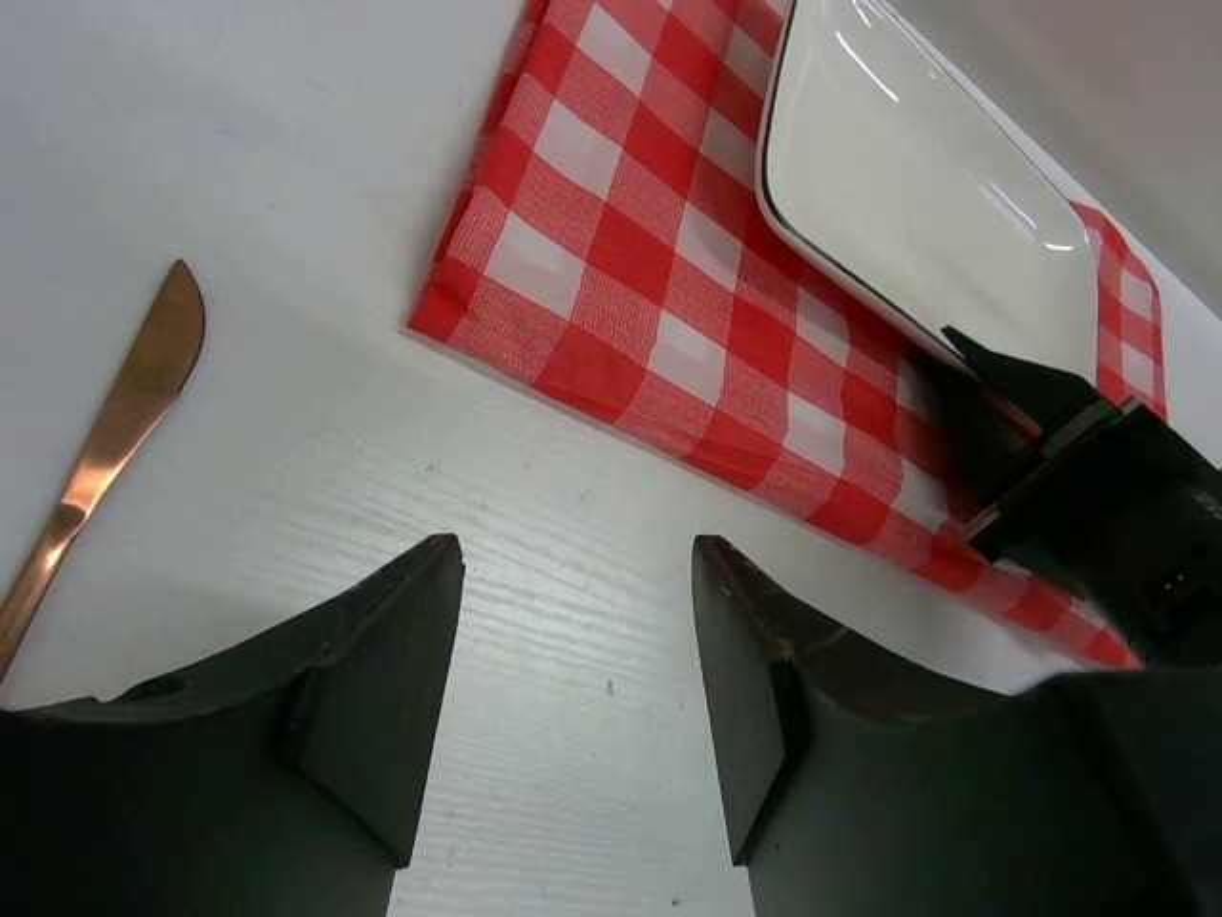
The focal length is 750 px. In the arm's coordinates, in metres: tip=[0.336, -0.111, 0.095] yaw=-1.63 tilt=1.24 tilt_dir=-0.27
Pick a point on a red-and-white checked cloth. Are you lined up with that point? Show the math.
Red-and-white checked cloth: at (613, 272)
Where the gripper would land if lowered vertically: (441, 598)
Error right in the picture ≈ 0.047 m
Error up in the picture ≈ 0.114 m
Picture right, in the arm's axes = (cos(yaw), sin(yaw)) = (cos(-1.63), sin(-1.63)) = (-0.059, -0.998)
Picture up, in the arm's axes = (-sin(yaw), cos(yaw)) = (0.998, -0.059)
Move = error right * picture right + error up * picture up = 0.047 * (-0.059, -0.998) + 0.114 * (0.998, -0.059) = (0.111, -0.054) m
New position = tip + move = (0.336, -0.111) + (0.111, -0.054) = (0.447, -0.165) m
Distance to move = sqrt(0.111^2 + (-0.054)^2) = 0.123 m
Lined up (within 0.02 m)? 0.123 >= 0.02, so no
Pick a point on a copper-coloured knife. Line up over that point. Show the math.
Copper-coloured knife: at (163, 354)
Where the gripper would land if lowered vertically: (441, 598)
Error right in the picture ≈ -0.082 m
Error up in the picture ≈ 0.059 m
Picture right, in the arm's axes = (cos(yaw), sin(yaw)) = (cos(-1.63), sin(-1.63)) = (-0.059, -0.998)
Picture up, in the arm's axes = (-sin(yaw), cos(yaw)) = (0.998, -0.059)
Move = error right * picture right + error up * picture up = -0.082 * (-0.059, -0.998) + 0.059 * (0.998, -0.059) = (0.064, 0.078) m
New position = tip + move = (0.336, -0.111) + (0.064, 0.078) = (0.400, -0.033) m
Distance to move = sqrt(0.064^2 + 0.078^2) = 0.101 m
Lined up before moving (within 0.02 m)? 0.101 >= 0.02, so no
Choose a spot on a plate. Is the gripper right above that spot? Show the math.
Plate: at (888, 176)
Where the gripper would land if lowered vertically: (441, 598)
Error right in the picture ≈ 0.201 m
Error up in the picture ≈ 0.213 m
Picture right, in the arm's axes = (cos(yaw), sin(yaw)) = (cos(-1.63), sin(-1.63)) = (-0.059, -0.998)
Picture up, in the arm's axes = (-sin(yaw), cos(yaw)) = (0.998, -0.059)
Move = error right * picture right + error up * picture up = 0.201 * (-0.059, -0.998) + 0.213 * (0.998, -0.059) = (0.201, -0.213) m
New position = tip + move = (0.336, -0.111) + (0.201, -0.213) = (0.537, -0.324) m
Distance to move = sqrt(0.201^2 + (-0.213)^2) = 0.293 m
Lined up (within 0.02 m)? 0.293 >= 0.02, so no
